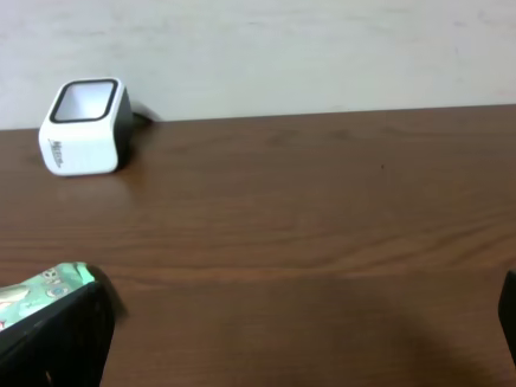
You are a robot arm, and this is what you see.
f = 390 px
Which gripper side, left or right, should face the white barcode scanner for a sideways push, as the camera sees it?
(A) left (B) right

A

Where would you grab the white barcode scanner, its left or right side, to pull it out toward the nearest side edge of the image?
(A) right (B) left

B

